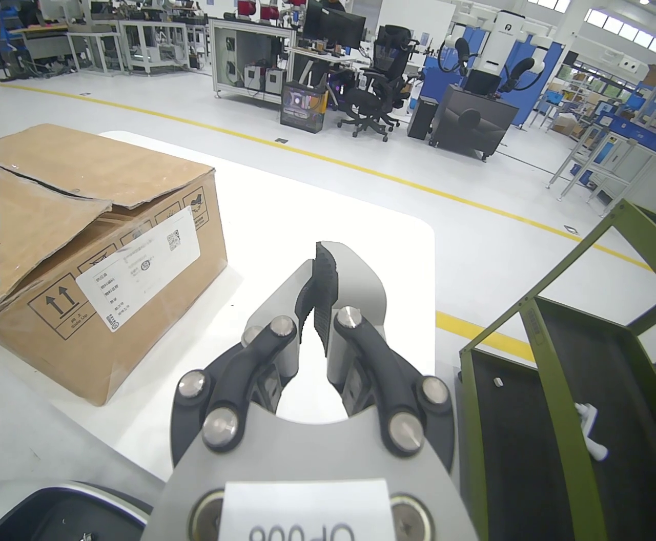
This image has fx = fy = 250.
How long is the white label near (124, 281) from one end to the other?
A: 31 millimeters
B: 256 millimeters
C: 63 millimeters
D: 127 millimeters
D
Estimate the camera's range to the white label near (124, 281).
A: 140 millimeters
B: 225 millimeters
B
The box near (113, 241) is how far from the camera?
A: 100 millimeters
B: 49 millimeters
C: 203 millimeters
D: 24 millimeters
C
